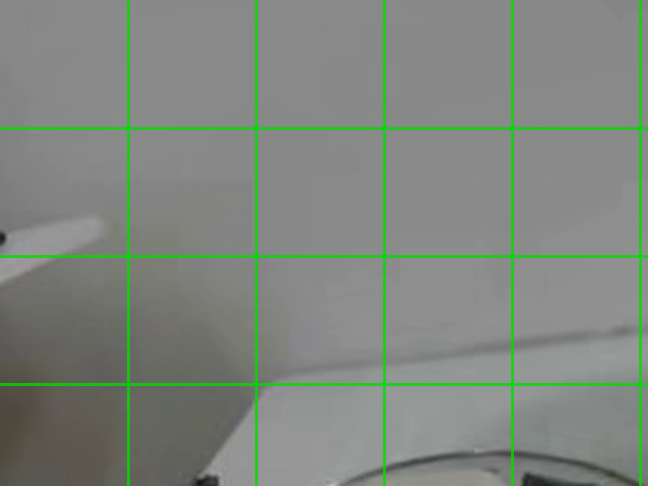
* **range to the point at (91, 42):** 0.763 m.
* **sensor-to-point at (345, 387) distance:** 0.716 m.
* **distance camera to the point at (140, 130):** 0.771 m.
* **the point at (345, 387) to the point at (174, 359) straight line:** 0.213 m.
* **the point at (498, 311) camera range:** 0.722 m.
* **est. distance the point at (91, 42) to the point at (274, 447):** 0.432 m.
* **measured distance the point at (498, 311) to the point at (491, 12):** 0.268 m.
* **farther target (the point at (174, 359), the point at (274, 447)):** The point at (174, 359).
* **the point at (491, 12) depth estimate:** 0.665 m.
